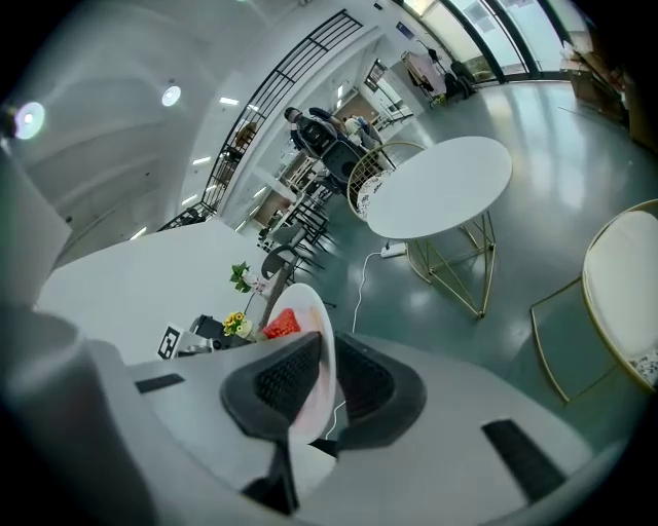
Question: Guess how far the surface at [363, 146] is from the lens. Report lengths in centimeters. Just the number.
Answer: 169.6

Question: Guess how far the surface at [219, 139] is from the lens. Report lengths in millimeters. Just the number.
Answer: 4810

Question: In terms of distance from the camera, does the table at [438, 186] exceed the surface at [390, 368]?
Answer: yes

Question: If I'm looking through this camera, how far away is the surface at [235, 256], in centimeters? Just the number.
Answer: 319.8

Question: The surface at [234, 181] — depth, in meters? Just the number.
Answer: 4.395

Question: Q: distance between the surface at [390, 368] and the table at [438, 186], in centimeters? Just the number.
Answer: 49.0

